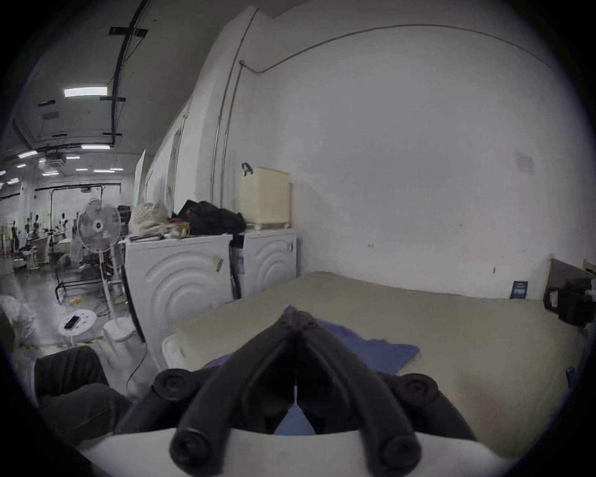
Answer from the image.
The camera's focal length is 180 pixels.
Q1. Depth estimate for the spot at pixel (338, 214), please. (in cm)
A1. Estimated at 137.4 centimeters.

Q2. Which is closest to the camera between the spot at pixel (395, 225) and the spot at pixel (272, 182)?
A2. The spot at pixel (395, 225), it seems.

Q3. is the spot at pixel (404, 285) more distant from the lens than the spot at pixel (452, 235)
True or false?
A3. True

